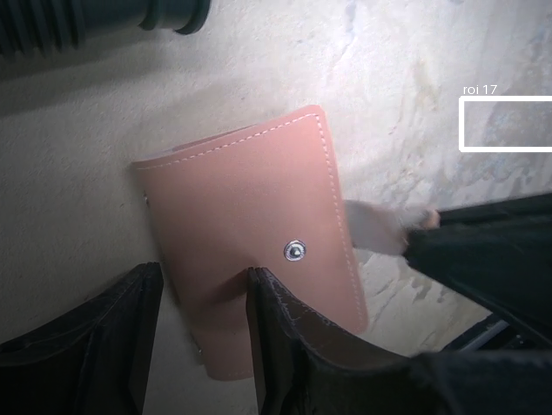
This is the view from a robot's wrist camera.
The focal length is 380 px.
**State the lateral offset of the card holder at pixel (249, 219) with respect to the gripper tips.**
Right 18 millimetres

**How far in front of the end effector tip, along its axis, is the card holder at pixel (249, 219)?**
13 millimetres

